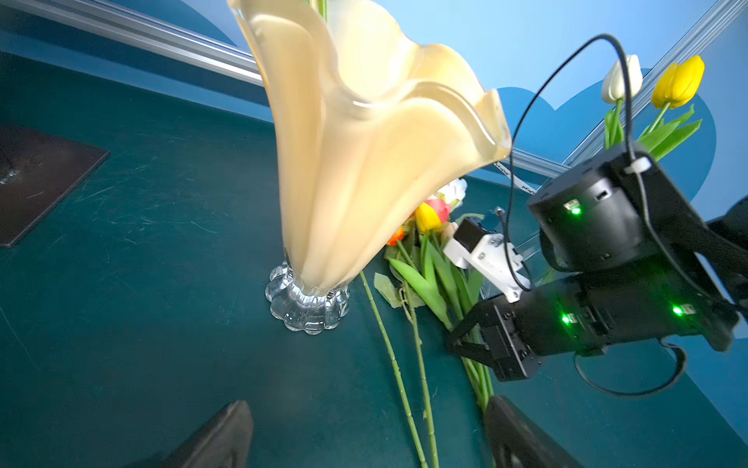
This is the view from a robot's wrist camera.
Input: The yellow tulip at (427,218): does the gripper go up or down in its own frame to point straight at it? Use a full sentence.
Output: To aim directly at the yellow tulip at (427,218), the end effector must shift, in its own frame, down.
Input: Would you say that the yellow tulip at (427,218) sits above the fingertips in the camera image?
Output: Yes.
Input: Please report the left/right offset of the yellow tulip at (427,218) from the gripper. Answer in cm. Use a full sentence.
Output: With respect to the gripper tips, the lateral displacement of the yellow tulip at (427,218) is 8.0cm right.
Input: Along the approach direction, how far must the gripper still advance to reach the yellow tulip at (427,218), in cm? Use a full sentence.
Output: The gripper's remaining advance to be level with the yellow tulip at (427,218) is 27.9cm.
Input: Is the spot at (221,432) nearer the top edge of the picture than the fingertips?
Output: No.
